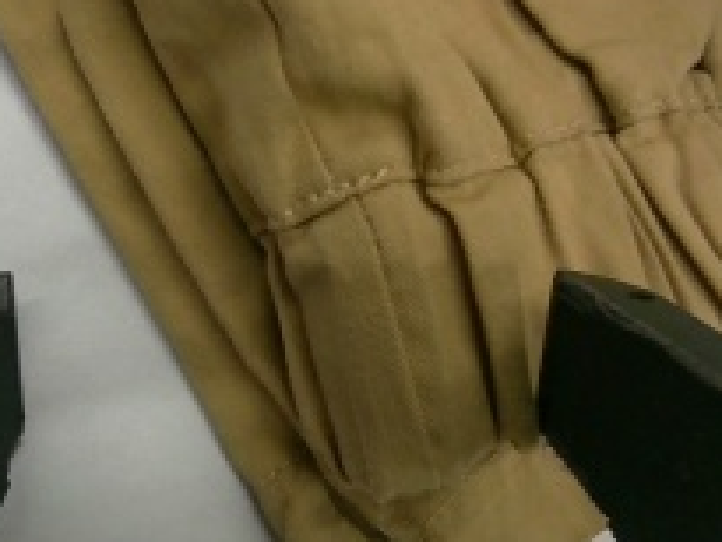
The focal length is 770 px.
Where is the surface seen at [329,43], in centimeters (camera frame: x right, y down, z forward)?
(-0.4, -2.9, 9.7)

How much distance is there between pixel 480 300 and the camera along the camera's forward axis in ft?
0.349

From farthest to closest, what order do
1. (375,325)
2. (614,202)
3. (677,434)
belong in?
(614,202) > (375,325) > (677,434)

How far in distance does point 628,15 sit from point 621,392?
9.0cm

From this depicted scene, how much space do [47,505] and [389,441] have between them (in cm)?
4.8

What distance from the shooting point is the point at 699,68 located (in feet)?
0.511

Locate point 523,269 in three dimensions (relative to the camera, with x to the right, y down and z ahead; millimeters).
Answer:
(22, 0, 112)

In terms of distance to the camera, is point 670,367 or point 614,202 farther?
point 614,202

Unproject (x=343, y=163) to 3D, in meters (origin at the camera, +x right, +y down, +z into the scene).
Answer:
(-0.003, -0.014, 0.101)

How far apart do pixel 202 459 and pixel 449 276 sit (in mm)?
46

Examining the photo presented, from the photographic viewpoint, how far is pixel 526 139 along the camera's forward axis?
119mm

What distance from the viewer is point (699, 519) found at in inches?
2.89

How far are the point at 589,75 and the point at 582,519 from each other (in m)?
0.074

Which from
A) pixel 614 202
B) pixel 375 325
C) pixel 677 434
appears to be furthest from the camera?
pixel 614 202

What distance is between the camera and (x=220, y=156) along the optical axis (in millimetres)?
106

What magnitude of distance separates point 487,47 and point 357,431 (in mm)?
62

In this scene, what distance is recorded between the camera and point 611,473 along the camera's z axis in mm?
85

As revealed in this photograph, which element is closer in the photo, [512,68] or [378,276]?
[378,276]

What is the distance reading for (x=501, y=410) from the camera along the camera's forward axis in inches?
4.21

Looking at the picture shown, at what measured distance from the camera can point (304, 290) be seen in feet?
0.338

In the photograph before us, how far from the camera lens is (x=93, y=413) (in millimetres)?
107

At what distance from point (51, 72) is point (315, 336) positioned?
0.056 metres

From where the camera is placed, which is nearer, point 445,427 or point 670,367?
point 670,367
